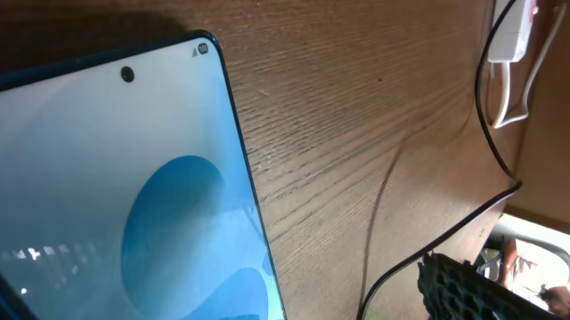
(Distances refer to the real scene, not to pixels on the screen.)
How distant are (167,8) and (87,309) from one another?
8.5 centimetres

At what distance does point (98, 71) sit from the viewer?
6.8cm

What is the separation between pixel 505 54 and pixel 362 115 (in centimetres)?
24.9

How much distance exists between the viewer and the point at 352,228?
19.8cm

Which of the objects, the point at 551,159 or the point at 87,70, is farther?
the point at 551,159

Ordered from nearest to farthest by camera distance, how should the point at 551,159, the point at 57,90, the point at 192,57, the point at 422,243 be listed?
the point at 57,90 → the point at 192,57 → the point at 422,243 → the point at 551,159

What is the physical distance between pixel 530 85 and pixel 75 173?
2.251ft

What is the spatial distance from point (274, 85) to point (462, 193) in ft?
1.170

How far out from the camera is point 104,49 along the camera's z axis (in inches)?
3.17

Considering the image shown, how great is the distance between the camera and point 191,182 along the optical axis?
0.093m

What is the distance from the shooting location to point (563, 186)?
644mm

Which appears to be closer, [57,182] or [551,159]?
[57,182]

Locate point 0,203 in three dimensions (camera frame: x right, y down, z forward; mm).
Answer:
(-57, 9, 60)

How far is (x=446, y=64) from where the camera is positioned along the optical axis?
0.250 m

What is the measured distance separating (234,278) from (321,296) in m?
0.095

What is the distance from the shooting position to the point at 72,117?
6.7cm

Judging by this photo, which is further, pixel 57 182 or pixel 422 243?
pixel 422 243

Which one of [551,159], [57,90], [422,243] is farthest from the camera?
[551,159]

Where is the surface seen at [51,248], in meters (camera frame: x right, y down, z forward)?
(-0.053, 0.020, 0.068)

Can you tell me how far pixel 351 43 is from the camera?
6.10 inches

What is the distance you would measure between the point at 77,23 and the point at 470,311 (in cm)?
12.2

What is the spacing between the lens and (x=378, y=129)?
0.636ft

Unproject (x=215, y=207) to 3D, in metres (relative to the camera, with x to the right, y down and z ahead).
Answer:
(-0.023, 0.016, 0.102)
